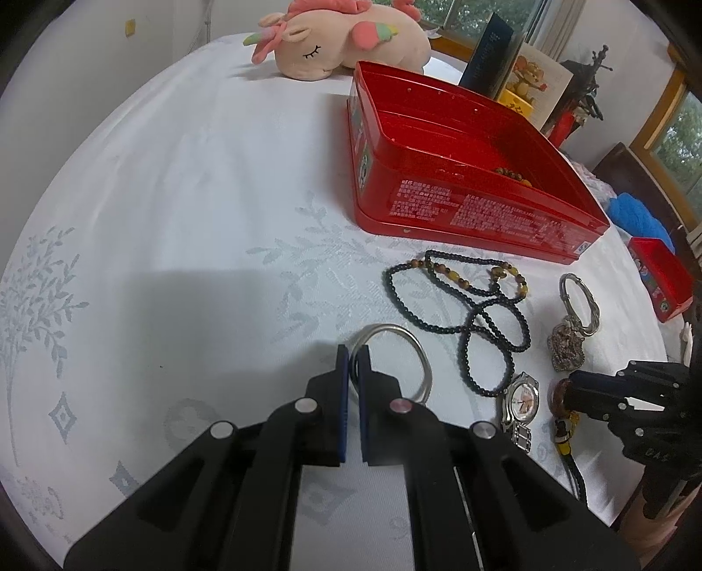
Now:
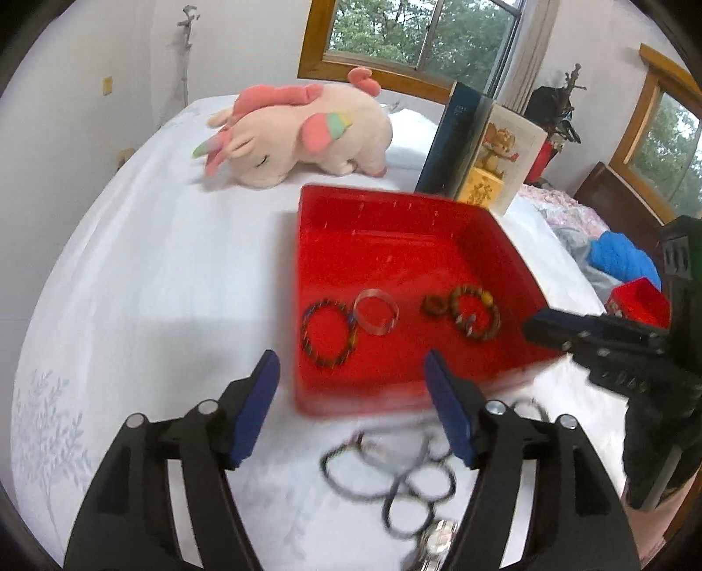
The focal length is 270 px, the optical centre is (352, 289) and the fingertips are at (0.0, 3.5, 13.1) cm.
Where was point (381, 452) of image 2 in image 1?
[451, 278]
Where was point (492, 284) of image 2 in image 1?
[532, 176]
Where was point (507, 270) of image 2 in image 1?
[548, 164]
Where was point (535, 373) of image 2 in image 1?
[576, 247]
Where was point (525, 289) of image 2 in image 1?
[566, 180]
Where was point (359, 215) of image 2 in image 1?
[406, 98]
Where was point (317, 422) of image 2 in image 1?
[379, 236]
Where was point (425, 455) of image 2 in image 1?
[497, 291]
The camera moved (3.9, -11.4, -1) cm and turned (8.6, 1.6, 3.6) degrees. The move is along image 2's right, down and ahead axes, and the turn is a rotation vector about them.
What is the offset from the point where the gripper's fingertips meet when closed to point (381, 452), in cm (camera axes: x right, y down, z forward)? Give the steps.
In image 1: (451, 278)
Lens distortion: too large to triangulate
Estimated depth ≈ 18.3 cm
Right of the camera ≈ 2.3 cm
Down from the camera ≈ 12.8 cm
From the fingertips = (right, down, depth) - fingertips = (2.3, 12.8, 18.3) - (0.0, 3.5, 13.1) = (2.3, 9.3, 5.2) cm
Between the fingers? no
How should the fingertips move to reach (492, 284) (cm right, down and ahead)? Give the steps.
In image 1: (532, 176)
Lens distortion: too large to triangulate
Estimated depth ≈ 31.3 cm
Right of the camera ≈ 18.0 cm
Down from the camera ≈ -0.6 cm
From the fingertips = (right, down, depth) - fingertips = (18.0, -0.6, 31.3) - (0.0, 3.5, 13.1) = (18.0, -4.1, 18.2) cm
Between the fingers? no
